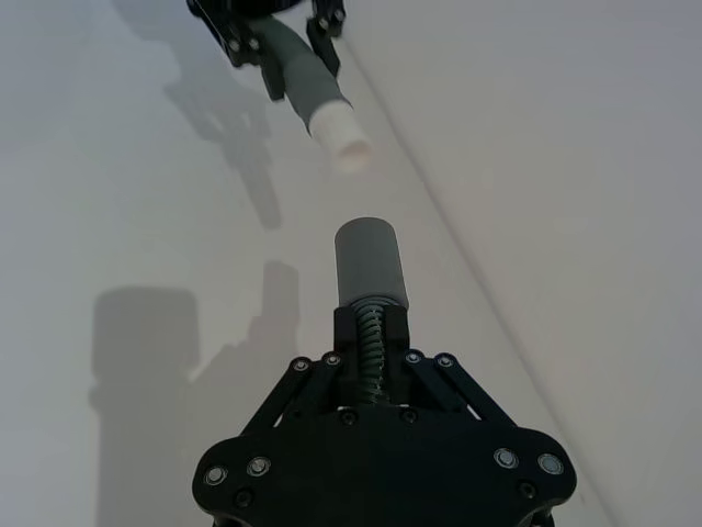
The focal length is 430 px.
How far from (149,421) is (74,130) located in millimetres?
244

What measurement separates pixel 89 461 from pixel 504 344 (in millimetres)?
368

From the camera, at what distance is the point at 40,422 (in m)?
0.23

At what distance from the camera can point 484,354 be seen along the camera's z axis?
42.0 cm

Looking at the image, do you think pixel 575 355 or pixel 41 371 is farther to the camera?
pixel 575 355

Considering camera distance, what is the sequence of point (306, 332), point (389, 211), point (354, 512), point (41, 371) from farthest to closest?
point (389, 211)
point (306, 332)
point (41, 371)
point (354, 512)

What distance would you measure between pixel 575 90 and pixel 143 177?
1.461 feet

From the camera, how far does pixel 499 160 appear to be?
1.790 feet

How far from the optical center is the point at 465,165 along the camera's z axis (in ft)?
1.90

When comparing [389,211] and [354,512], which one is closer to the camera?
[354,512]

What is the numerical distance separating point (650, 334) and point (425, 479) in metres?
0.45

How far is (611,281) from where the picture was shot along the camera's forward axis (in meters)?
0.47

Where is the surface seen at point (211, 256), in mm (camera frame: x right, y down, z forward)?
(-110, -6, 340)

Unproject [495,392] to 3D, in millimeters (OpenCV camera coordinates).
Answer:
(135, 120, 402)

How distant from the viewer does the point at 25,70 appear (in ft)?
1.17

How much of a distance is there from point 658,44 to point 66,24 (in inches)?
22.05

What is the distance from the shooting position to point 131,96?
0.39 meters

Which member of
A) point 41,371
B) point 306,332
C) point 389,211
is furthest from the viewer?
point 389,211

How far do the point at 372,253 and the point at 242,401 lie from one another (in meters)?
0.17

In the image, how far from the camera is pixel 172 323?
298 millimetres

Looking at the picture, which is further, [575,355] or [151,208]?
[575,355]

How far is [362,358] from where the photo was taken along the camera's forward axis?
0.504ft

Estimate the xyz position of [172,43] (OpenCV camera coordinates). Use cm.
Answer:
(-18.9, -23.4, 45.5)
